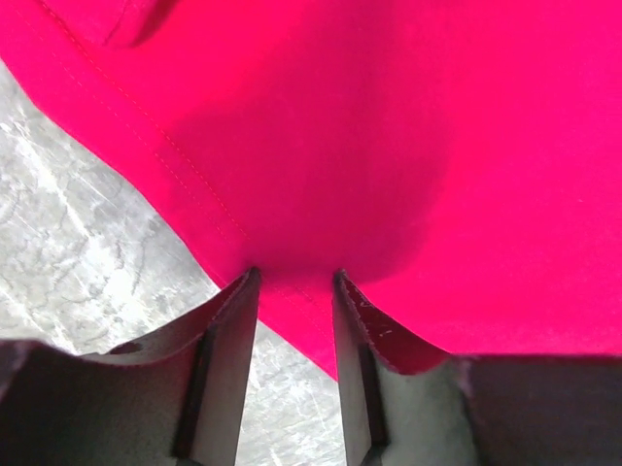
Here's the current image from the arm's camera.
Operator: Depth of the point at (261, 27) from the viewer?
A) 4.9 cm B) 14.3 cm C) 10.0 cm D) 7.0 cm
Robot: C) 10.0 cm
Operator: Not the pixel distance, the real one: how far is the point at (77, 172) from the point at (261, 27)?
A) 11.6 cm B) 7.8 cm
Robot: B) 7.8 cm
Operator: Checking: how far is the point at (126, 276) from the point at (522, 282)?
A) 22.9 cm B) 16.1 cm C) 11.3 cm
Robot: B) 16.1 cm
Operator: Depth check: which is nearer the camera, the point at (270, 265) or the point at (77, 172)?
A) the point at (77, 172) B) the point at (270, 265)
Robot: A) the point at (77, 172)
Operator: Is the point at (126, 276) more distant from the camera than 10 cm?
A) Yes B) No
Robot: A) Yes
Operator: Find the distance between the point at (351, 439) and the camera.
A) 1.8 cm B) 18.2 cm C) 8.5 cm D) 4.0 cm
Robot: C) 8.5 cm
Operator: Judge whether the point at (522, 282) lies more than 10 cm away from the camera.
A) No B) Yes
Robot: B) Yes
